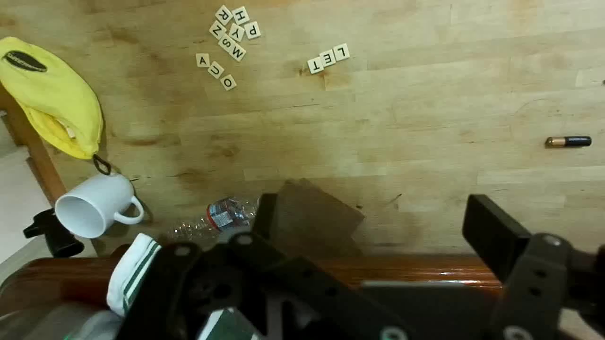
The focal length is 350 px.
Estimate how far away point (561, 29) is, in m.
0.42
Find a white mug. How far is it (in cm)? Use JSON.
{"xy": [97, 205], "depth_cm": 55.3}
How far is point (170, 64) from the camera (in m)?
0.51
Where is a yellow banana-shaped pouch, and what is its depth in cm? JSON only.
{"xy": [56, 99], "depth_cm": 51.8}
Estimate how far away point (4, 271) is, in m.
0.61
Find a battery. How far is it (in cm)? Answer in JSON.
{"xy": [567, 141], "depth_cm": 47.7}
